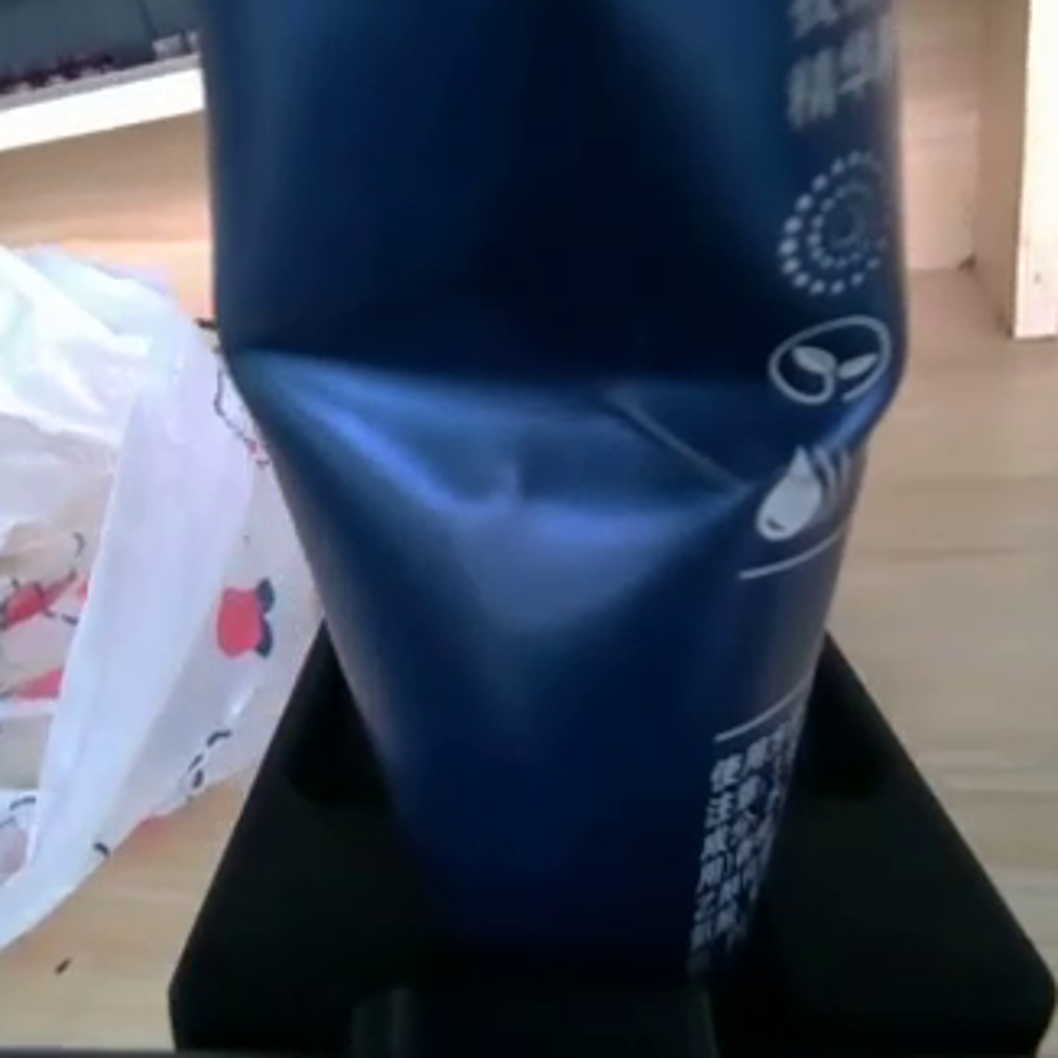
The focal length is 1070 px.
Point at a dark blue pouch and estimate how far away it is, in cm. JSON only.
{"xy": [553, 131], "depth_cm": 4.4}
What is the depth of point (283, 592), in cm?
34.6
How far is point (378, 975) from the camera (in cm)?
6.7
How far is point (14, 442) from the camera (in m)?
0.397
